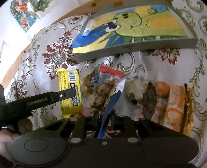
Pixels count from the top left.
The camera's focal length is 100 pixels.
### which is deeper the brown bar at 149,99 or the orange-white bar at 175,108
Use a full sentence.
Of the brown bar at 149,99 and the orange-white bar at 175,108, the one farther from the camera is the brown bar.

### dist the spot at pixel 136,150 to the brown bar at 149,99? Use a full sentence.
The spot at pixel 136,150 and the brown bar at 149,99 sit about 138 millimeters from each other.

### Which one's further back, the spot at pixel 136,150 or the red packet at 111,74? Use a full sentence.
Of the spot at pixel 136,150 and the red packet at 111,74, the one sitting further away is the red packet at 111,74.

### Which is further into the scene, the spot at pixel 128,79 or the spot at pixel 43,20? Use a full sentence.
When the spot at pixel 128,79 and the spot at pixel 43,20 are compared by camera distance, the farther is the spot at pixel 43,20.

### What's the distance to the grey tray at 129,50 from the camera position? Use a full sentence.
The grey tray at 129,50 has a depth from the camera of 215 millimeters.

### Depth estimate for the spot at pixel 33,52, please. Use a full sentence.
Relative to the camera, the spot at pixel 33,52 sits at a depth of 309 millimeters.

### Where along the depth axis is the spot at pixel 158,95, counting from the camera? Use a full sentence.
The distance between the lens and the spot at pixel 158,95 is 164 millimeters.

